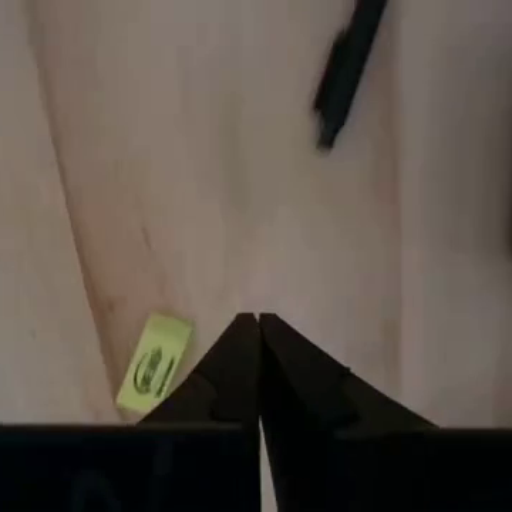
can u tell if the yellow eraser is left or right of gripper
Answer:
The answer is left.
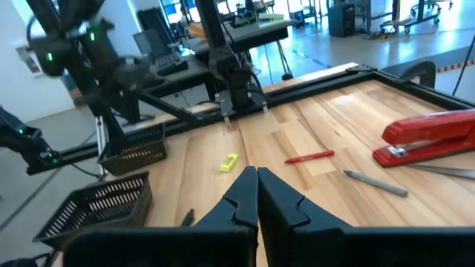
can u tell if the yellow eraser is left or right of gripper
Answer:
The answer is left.
